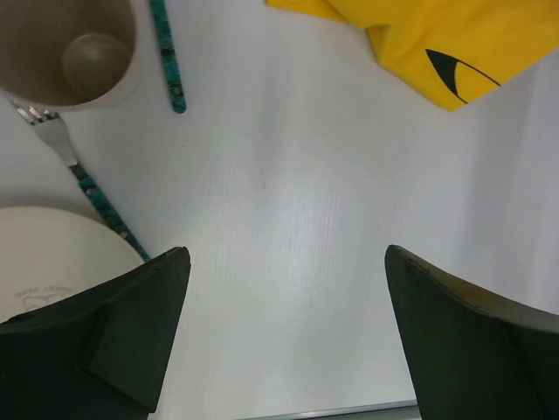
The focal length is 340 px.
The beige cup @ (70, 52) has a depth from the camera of 27 cm.
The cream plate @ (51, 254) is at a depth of 30 cm.
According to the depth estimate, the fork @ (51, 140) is 28 cm from the camera.
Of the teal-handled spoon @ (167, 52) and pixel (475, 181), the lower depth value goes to the teal-handled spoon @ (167, 52).
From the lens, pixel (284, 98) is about 33 cm away.
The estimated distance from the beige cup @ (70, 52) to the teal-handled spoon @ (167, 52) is 8 cm.
